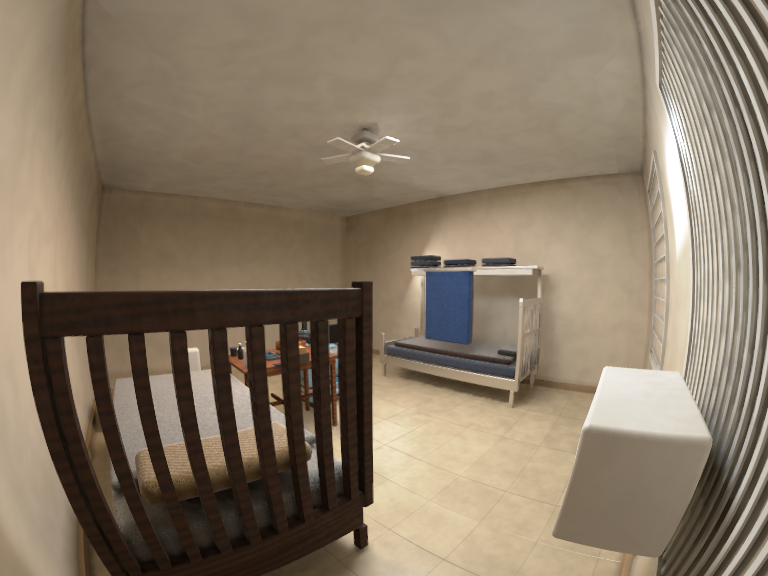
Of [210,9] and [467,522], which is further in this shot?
[467,522]

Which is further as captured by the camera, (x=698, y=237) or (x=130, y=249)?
(x=130, y=249)

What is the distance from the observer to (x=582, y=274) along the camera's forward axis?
363.3 cm

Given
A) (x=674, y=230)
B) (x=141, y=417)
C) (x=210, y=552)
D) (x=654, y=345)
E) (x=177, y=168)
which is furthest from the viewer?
(x=177, y=168)

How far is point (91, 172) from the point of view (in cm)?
233.9

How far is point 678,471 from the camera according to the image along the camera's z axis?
1.246 ft

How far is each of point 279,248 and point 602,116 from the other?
18.497ft

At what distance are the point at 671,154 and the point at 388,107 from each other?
2199 millimetres

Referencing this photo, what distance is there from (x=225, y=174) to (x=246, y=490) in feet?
13.417

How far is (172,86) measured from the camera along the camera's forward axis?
1641 mm

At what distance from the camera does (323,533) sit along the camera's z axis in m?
1.149

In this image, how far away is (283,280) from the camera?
19.585 feet

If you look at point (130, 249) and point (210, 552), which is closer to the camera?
point (210, 552)

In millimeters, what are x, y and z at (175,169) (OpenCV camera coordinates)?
(-2787, -1584, 3302)

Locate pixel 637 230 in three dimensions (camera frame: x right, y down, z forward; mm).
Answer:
(3287, -746, 3051)

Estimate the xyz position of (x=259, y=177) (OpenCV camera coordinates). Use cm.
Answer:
(-179.4, -159.3, 405.0)

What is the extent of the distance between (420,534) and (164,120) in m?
3.830

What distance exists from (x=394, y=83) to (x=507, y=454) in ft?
10.427

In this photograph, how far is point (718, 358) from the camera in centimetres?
58.0

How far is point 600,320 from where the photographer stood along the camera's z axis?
344.9 centimetres

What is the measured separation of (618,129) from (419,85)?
2001mm

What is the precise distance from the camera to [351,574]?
111.4 cm

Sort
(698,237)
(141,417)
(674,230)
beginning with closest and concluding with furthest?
(141,417) → (698,237) → (674,230)
